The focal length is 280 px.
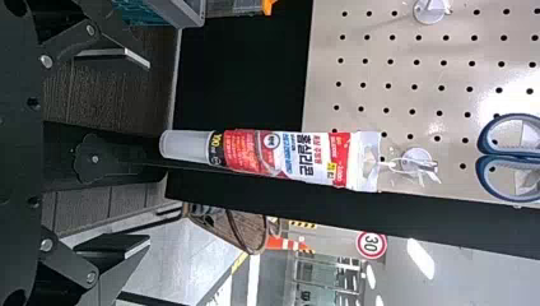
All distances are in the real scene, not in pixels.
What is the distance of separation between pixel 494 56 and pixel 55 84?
489 millimetres

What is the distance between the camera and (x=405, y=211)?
1.212 feet

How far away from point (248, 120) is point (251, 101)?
3.2 cm

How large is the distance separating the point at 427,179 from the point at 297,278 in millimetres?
4934

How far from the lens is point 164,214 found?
1.777m

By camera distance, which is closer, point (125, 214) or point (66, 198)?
point (66, 198)

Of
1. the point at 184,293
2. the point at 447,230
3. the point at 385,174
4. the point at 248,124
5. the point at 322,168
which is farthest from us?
the point at 184,293

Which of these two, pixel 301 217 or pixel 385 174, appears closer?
pixel 385 174

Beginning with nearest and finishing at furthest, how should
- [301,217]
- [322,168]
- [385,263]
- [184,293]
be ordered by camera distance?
[322,168], [301,217], [184,293], [385,263]

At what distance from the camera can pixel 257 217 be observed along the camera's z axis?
1.570m

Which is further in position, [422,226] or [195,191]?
[195,191]

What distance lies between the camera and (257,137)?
0.822ft

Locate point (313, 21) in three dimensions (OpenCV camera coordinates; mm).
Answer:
(49, -162, 342)

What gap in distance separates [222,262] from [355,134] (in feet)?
9.396

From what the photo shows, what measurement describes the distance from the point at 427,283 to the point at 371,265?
914mm

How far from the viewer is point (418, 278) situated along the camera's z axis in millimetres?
3802

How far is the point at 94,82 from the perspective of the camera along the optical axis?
1.149ft

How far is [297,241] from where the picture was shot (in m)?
4.558

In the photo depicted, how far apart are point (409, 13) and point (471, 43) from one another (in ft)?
0.256

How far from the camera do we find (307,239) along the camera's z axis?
14.889 feet

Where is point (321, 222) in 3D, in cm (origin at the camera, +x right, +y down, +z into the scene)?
(6.9, 10.4, 40.7)

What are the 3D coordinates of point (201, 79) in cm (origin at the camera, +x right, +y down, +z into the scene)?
(-12.9, -12.8, 49.0)

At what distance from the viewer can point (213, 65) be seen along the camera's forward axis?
48.3 cm
